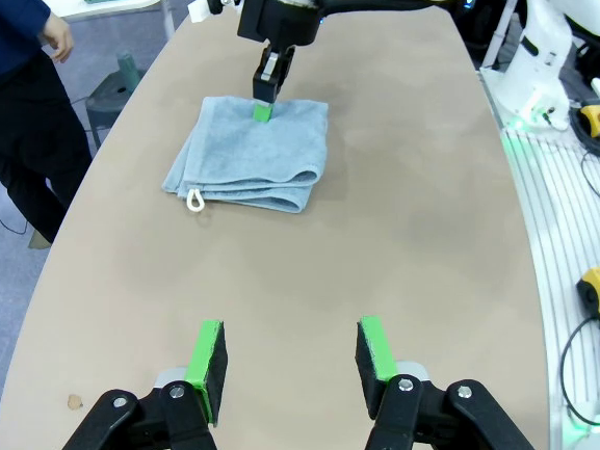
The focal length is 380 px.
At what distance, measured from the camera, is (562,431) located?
40.7 centimetres

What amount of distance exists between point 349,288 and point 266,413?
0.153 m

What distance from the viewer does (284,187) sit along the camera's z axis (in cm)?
43.8

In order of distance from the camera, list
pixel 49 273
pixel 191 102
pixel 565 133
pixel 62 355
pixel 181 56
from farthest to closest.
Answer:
pixel 565 133, pixel 181 56, pixel 191 102, pixel 49 273, pixel 62 355

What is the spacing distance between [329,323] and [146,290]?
0.197 m

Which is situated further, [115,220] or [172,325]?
[115,220]

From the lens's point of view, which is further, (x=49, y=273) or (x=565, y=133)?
(x=565, y=133)

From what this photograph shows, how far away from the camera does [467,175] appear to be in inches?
18.97

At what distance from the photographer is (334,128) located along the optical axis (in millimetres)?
518

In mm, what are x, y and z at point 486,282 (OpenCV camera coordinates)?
(214, 64, 395)

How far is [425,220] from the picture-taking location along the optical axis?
0.438m

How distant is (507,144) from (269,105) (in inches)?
22.00

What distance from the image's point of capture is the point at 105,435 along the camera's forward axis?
75 mm

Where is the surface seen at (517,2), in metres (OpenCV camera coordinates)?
(1.164, -1.195, 1.528)

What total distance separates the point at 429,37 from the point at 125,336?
2.500 ft

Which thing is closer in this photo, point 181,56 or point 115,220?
point 115,220

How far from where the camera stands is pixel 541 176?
68.4 cm

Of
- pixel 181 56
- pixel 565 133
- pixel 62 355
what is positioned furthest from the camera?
pixel 565 133

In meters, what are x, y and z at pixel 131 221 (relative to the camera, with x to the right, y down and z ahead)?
(-0.203, -0.005, 0.424)

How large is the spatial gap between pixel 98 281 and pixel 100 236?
0.060m

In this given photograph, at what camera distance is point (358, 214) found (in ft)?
1.439

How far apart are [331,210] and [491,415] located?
0.366 metres

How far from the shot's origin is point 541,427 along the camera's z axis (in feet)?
0.987
